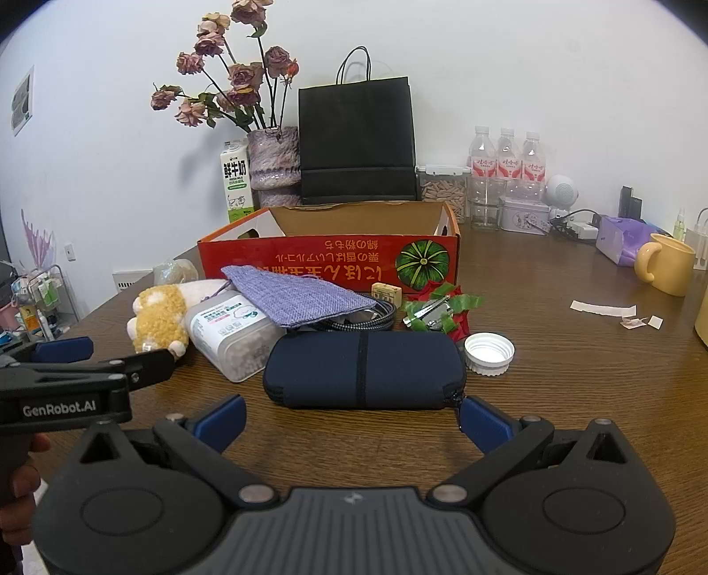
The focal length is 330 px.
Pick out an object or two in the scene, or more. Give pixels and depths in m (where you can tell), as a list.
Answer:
- yellow-and-white plush toy (159, 319): 0.260 m
- white lid (489, 354): 0.243 m
- red-and-green trinket (436, 312): 0.270 m
- purple cloth pouch (301, 297): 0.277 m
- dark blue zip case (363, 367): 0.220 m
- clear plastic jar (230, 336)

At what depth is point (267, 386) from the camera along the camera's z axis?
0.218m

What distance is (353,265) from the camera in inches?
14.66

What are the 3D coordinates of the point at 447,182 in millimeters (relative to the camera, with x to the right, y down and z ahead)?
(196, -288, 633)

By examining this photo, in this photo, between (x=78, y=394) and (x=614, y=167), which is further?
(x=614, y=167)

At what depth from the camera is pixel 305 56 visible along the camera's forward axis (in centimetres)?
63.4

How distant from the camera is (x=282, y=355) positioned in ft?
0.772

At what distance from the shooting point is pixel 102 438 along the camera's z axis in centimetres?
6.7

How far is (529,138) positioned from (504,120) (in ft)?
0.243

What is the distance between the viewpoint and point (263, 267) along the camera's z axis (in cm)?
39.4

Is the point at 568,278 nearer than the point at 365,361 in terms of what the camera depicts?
No

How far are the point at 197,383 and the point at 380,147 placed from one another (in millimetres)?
589

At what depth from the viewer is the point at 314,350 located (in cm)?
23.6

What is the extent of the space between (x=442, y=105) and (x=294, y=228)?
1.519ft

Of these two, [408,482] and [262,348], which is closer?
[408,482]

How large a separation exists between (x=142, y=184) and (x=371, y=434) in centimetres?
118.2

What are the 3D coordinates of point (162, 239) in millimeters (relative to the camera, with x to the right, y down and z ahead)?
(-684, -284, 1009)

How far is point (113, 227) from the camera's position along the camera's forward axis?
103.6cm
